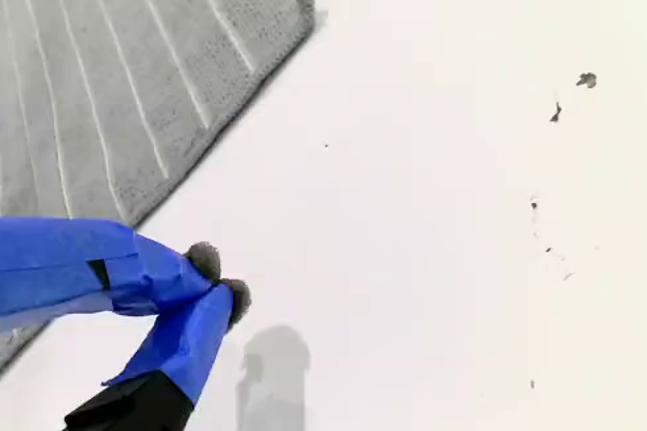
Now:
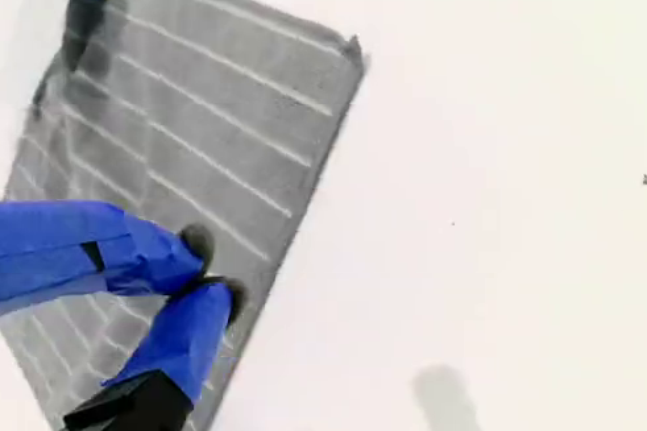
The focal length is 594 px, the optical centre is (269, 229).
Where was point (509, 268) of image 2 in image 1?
[361, 212]
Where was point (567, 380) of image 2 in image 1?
[375, 368]
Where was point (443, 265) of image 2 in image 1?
[296, 197]
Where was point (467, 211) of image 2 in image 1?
[342, 135]
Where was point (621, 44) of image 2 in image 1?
out of view
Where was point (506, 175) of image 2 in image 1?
[398, 97]
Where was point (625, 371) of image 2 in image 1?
[444, 371]
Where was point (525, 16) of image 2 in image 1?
out of view
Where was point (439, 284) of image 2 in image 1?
[285, 219]
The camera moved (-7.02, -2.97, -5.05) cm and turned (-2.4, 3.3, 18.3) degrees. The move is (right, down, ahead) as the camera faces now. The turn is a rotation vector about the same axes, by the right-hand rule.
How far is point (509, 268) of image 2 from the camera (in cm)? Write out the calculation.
Match in image 1: (361, 212)
Lens distortion: small
Corrected for the turn = (361, 212) rotated by (2.4, -3.3, -18.3) degrees = (313, 165)
Disparity in x = 313 - 509 = -196 px
Pixels from centre = 313 - 269 = 44 px
Depth = (focal length * move right - pixels from centre * move ahead) / disparity = (594 * (-7.02) - 44 * (-5.05)) / (-196) = (-4169.88 - (-222.2)) / (-196) = -3947.68 / (-196) = 20.1 cm
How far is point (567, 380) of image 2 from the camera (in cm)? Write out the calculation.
Match in image 1: (375, 368)
Lens distortion: small
Corrected for the turn = (375, 368) rotated by (2.4, -3.3, -18.3) degrees = (373, 307)
Disparity in x = 373 - 567 = -194 px
Pixels from centre = 373 - 269 = 104 px
Depth = (focal length * move right - pixels from centre * move ahead) / disparity = (594 * (-7.02) - 104 * (-5.05)) / (-194) = (-4169.88 - (-525.2)) / (-194) = -3644.68 / (-194) = 18.8 cm
